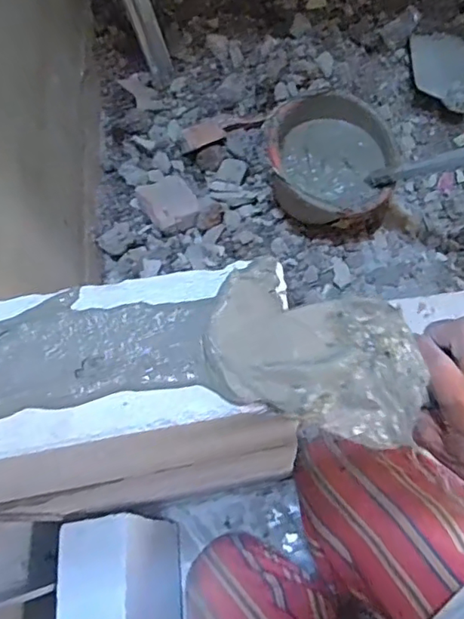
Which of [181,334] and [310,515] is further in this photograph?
[310,515]

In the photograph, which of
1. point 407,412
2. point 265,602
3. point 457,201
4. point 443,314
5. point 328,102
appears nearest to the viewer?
point 407,412

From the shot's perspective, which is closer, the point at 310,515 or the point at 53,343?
the point at 53,343

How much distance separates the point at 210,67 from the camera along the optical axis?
1.244 meters

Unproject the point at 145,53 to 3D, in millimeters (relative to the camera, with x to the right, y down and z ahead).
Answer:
(-197, -599, 1244)

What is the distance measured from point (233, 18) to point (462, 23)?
577 mm

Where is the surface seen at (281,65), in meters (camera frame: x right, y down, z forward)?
(0.115, -0.561, 1.197)

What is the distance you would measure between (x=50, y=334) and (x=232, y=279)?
0.292 ft

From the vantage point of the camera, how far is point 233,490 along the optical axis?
0.833 meters

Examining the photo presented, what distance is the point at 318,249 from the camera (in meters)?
1.033

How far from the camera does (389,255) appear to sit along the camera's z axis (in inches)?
41.14

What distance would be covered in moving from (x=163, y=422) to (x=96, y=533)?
44.6cm

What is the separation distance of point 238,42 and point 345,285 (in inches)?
26.40

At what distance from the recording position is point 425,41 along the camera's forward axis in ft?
3.842

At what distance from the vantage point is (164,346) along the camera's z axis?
0.255m

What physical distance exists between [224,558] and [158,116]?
933 millimetres

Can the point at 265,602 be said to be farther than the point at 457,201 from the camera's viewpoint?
No

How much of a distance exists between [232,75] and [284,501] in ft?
3.030

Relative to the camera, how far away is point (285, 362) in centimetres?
25.7

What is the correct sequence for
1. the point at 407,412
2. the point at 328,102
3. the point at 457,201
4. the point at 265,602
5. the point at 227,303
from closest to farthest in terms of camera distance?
the point at 227,303 → the point at 407,412 → the point at 265,602 → the point at 328,102 → the point at 457,201

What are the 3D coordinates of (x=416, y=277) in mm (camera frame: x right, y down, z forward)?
(362, -64, 1025)

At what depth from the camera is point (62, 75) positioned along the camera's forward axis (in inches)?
40.54

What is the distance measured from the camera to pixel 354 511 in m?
0.643
